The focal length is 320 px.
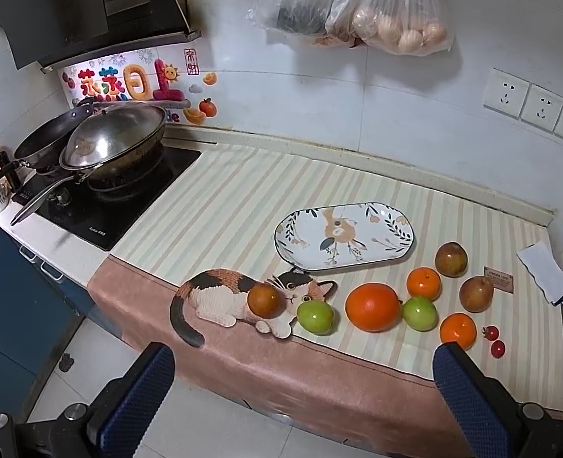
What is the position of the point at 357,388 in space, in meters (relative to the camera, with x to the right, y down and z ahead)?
(0.112, 0.239, 0.423)

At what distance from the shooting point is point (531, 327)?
1.459 feet

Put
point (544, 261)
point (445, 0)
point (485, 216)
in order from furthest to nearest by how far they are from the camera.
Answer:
1. point (485, 216)
2. point (544, 261)
3. point (445, 0)

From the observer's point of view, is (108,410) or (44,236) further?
(44,236)

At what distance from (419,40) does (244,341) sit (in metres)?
0.601

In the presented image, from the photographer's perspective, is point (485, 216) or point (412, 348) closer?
point (412, 348)

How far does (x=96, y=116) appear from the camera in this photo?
69.5 centimetres

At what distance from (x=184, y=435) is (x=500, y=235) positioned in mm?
1272

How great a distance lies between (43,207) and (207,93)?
2.077 ft

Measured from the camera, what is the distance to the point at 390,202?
70.3 centimetres

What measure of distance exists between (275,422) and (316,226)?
33.32 inches

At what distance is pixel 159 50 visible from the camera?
0.773m

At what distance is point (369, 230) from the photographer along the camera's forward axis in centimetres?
63.5

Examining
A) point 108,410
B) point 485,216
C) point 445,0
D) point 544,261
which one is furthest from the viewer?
point 485,216

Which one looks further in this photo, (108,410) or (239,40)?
(239,40)

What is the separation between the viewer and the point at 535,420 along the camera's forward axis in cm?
5.3

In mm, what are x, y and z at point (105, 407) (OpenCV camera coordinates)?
(-53, 50, 71)

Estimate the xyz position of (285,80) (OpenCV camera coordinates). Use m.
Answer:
(0.005, -0.362, 0.712)

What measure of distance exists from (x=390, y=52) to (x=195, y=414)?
1332mm

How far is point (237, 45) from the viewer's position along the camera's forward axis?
686mm

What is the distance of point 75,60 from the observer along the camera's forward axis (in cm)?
78.3

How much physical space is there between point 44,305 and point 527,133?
1812 millimetres

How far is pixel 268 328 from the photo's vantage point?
50.8 cm
